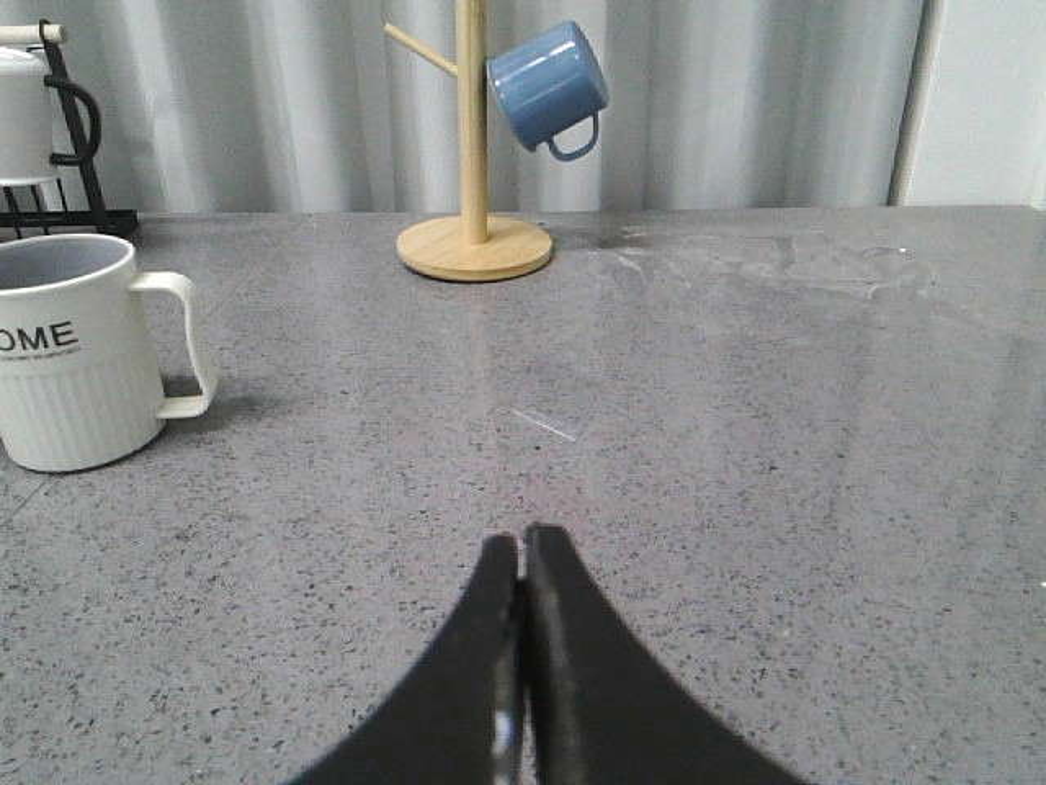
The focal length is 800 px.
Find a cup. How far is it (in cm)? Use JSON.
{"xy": [74, 352], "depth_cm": 36.8}
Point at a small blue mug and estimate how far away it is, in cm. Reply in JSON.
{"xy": [546, 85], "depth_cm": 56.4}
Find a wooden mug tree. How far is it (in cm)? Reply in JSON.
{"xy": [474, 244], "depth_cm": 64.9}
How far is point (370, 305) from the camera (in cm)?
57.7
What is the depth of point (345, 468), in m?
0.394
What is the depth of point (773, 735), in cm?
25.8
